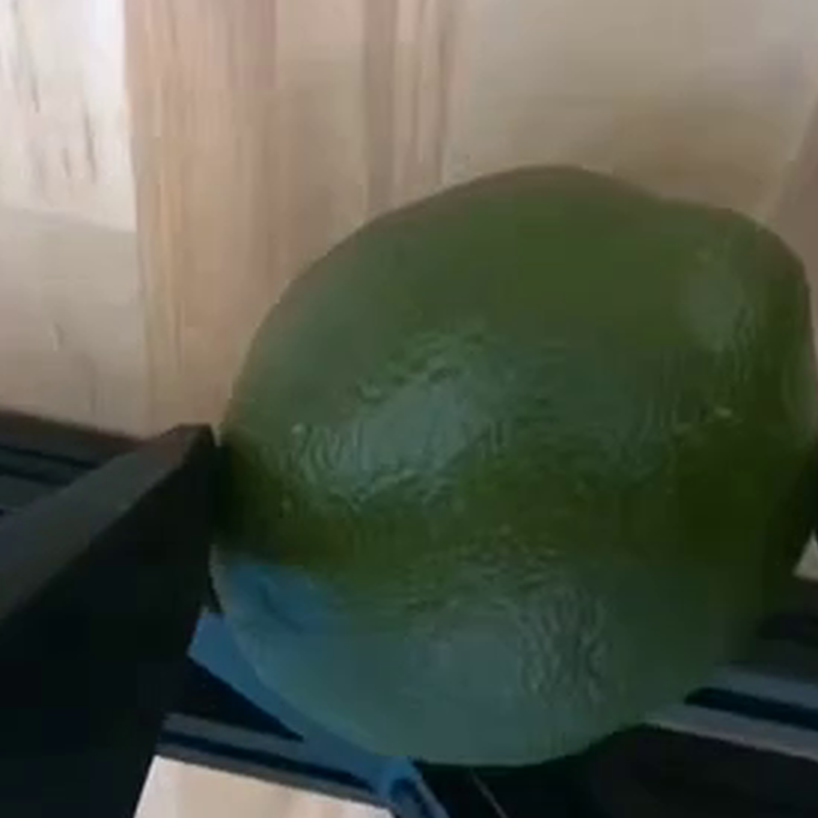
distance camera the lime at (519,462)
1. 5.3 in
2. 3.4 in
2
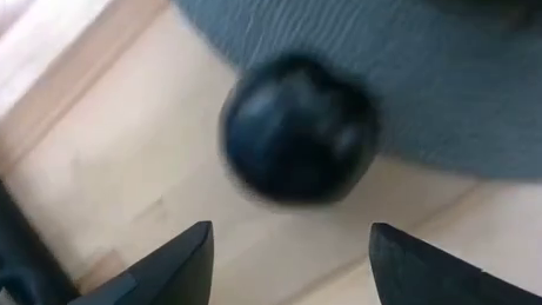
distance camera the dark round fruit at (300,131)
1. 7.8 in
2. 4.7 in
2
